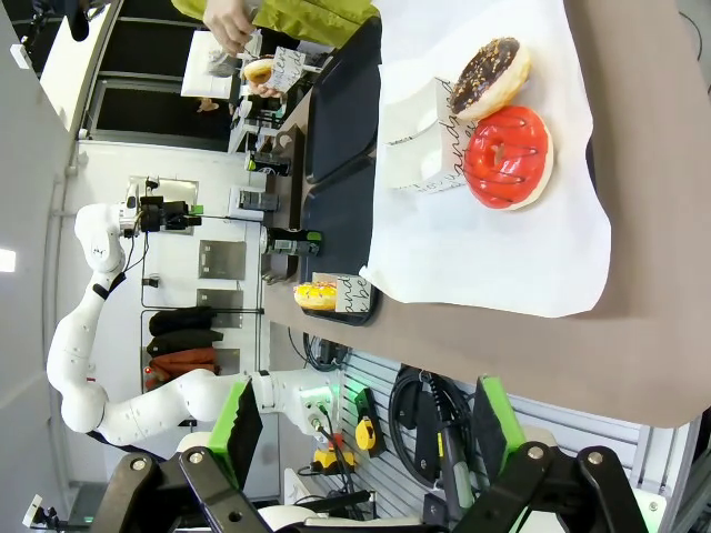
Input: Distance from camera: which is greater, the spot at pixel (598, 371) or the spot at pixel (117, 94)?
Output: the spot at pixel (117, 94)
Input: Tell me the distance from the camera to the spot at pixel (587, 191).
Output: 25 cm
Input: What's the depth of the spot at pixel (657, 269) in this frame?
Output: 22 cm
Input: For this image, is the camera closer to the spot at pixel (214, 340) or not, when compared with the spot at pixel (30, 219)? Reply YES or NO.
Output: NO
